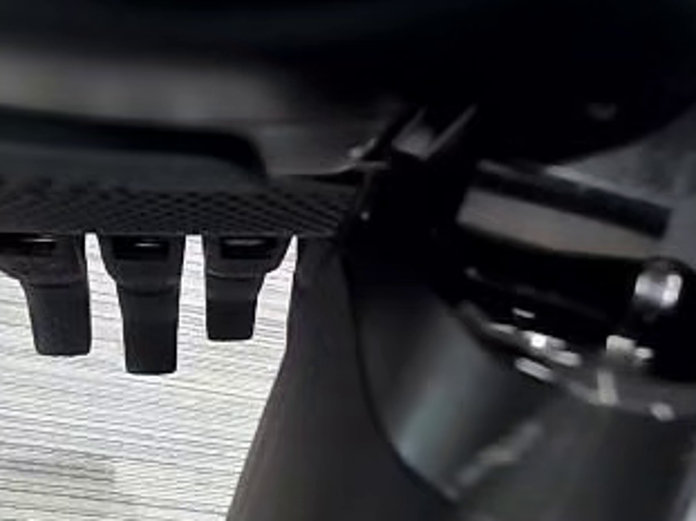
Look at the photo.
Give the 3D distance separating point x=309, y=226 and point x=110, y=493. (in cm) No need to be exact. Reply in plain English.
Around 64 cm, point to point.

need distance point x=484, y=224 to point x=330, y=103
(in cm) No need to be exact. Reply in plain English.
The distance is about 2 cm.

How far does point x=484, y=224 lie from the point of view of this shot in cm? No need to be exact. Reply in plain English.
7 cm from the camera.

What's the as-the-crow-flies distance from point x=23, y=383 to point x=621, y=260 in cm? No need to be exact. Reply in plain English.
About 70 cm, straight-line.

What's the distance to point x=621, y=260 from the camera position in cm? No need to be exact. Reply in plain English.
Roughly 7 cm.

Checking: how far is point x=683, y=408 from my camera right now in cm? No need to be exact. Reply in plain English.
It's roughly 7 cm from the lens.

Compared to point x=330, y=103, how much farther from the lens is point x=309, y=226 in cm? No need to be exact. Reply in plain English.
About 2 cm.

